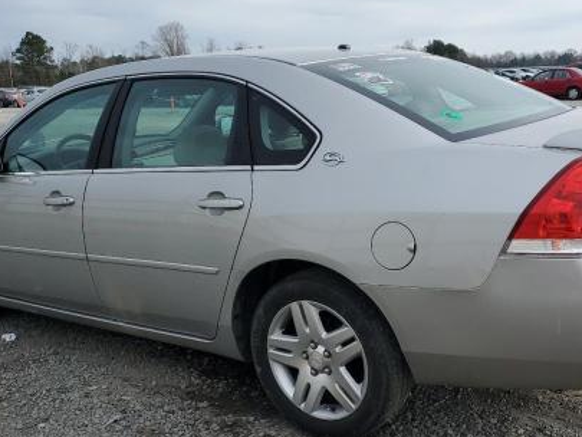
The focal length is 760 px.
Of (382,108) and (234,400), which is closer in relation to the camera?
(382,108)

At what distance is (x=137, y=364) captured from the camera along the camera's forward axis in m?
4.03

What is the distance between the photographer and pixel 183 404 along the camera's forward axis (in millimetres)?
3518

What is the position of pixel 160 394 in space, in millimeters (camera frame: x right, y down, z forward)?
(-636, 856, 3642)

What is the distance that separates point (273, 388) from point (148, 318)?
2.58 feet

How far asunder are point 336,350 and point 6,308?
106 inches

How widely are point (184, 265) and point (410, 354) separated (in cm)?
111

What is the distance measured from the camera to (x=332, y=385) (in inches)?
117

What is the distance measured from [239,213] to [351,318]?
2.14ft

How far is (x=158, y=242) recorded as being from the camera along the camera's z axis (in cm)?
338

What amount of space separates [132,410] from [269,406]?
0.64m

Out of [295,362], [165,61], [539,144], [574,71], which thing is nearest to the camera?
[539,144]

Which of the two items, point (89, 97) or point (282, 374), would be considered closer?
point (282, 374)

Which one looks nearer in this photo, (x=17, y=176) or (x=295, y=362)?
(x=295, y=362)

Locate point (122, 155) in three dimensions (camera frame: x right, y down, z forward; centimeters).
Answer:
(-81, -30, 369)

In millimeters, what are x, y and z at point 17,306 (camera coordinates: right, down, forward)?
(-1563, 508, 4338)

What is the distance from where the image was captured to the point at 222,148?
3303 millimetres

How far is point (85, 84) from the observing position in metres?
4.01

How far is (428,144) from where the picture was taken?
2.73 meters

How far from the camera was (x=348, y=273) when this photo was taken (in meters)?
2.77

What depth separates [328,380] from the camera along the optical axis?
9.81 ft

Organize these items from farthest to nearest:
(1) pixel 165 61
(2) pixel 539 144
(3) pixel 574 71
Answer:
1. (3) pixel 574 71
2. (1) pixel 165 61
3. (2) pixel 539 144

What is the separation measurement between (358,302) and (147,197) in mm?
1163
